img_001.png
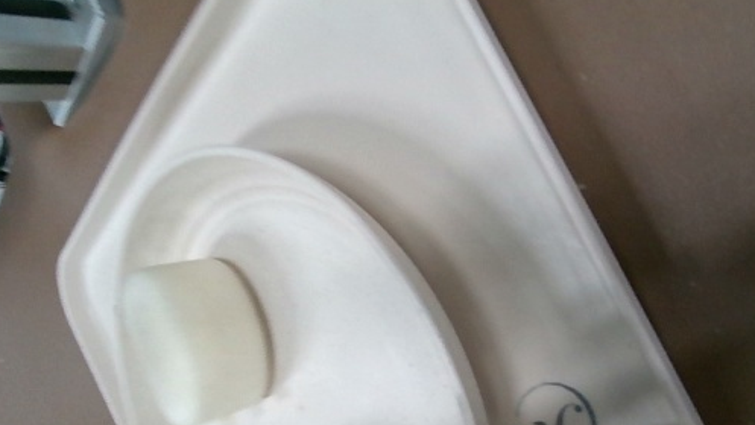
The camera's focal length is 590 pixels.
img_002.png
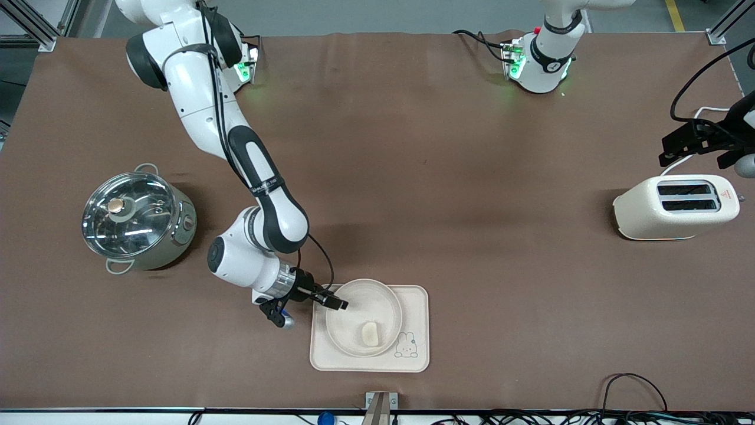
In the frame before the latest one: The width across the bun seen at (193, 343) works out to 1.9 in.
